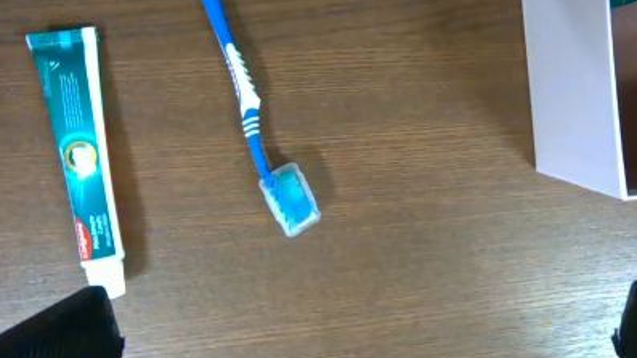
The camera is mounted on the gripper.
Which side of the toothbrush at (284, 188) needs a block so the toothpaste tube at (63, 48) can't slide sideways into it, right or left, from the camera's view?
Answer:
Left
If the gripper moves right in the camera's view, relative to the toothbrush at (284, 188) is it heading away from it or toward it?
Answer:
Away from it
To grab the toothpaste tube at (63, 48), should the gripper head left or right in the camera's view?
Answer:
Left
